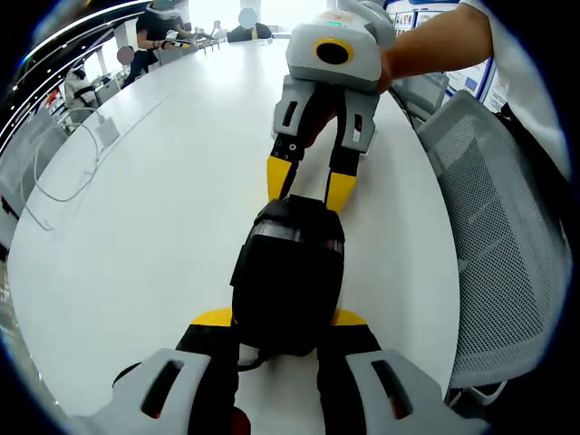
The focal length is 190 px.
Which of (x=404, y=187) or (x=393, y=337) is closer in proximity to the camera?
(x=393, y=337)

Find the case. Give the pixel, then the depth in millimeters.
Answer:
[290, 273], 65 millimeters

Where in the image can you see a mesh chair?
(507, 227)

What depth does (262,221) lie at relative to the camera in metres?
0.074

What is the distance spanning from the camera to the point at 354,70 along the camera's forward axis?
105 mm

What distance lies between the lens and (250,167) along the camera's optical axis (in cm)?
21.8

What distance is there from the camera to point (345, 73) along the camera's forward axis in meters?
0.110

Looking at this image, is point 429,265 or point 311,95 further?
point 429,265

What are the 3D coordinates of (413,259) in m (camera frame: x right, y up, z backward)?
(0.137, -0.041, -0.168)

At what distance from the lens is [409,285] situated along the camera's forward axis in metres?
0.154

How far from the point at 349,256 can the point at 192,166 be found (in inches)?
8.25

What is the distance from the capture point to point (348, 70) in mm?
106

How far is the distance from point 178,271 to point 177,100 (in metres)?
0.419

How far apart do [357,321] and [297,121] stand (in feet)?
0.506

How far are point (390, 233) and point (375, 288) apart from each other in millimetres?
63

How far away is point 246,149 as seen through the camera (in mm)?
235

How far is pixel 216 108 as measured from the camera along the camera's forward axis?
0.989 feet

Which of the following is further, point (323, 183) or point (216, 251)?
point (323, 183)

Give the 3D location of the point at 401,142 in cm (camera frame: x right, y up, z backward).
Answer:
(20.1, 13.5, -26.8)
